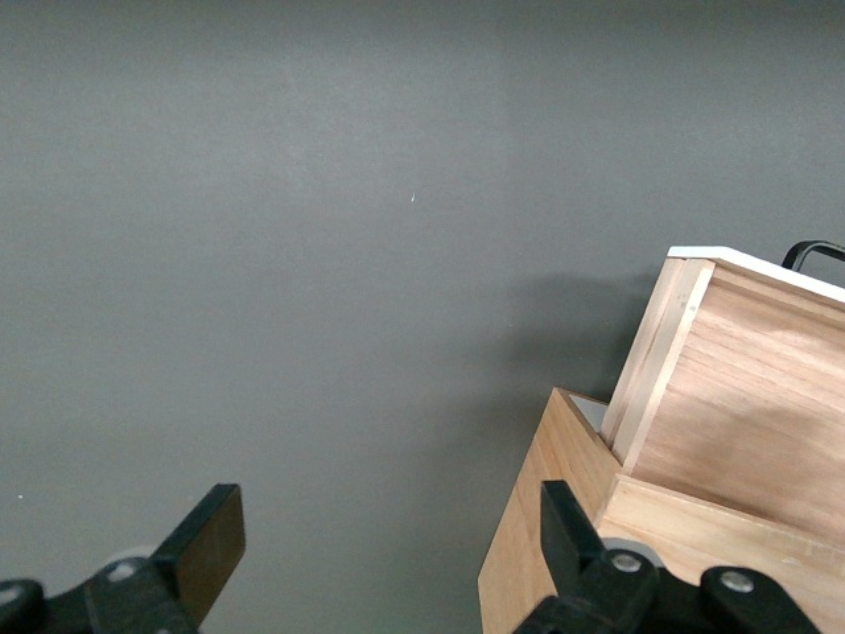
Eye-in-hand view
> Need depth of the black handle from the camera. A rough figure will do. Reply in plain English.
Estimated at 387 millimeters.
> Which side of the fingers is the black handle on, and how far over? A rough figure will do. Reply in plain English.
About 297 millimeters right, I think.
